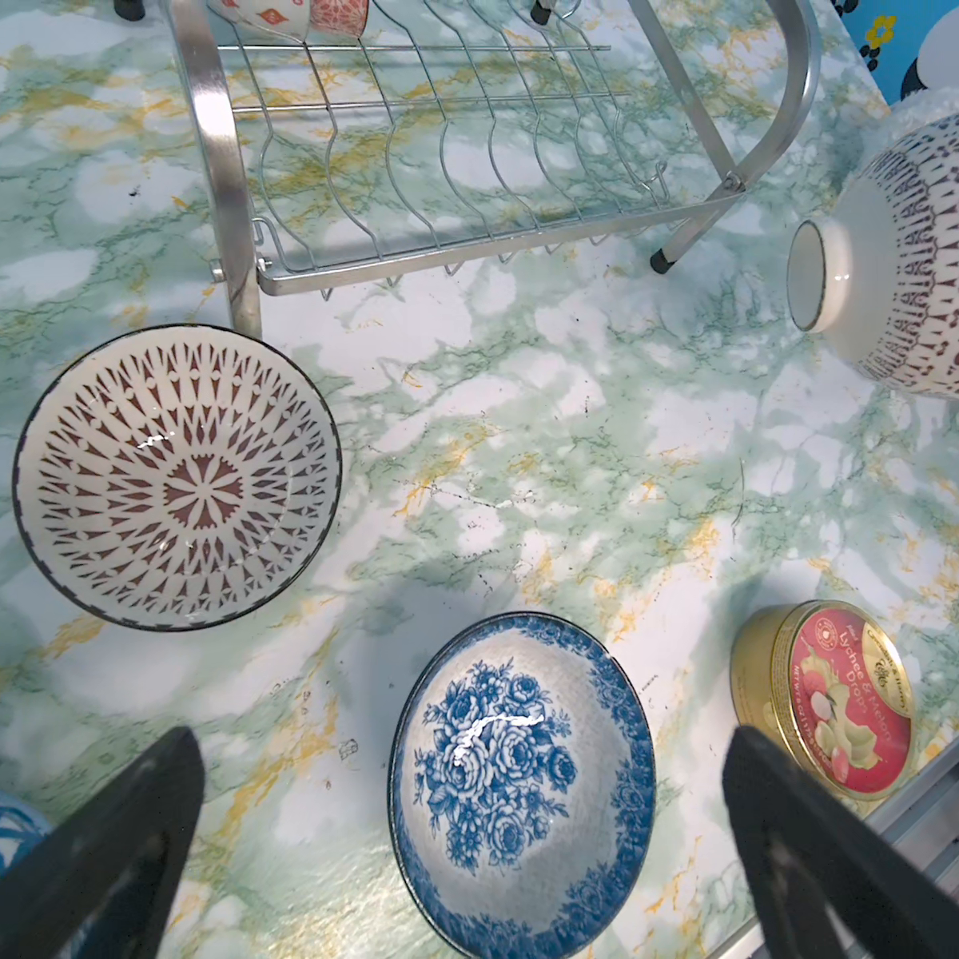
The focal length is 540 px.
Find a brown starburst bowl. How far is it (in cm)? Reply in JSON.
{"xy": [180, 454], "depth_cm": 25.0}
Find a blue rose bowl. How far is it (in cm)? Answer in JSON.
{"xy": [520, 793], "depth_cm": 26.0}
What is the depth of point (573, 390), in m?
0.36
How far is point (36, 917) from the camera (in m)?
0.06
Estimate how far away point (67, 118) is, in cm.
29.7
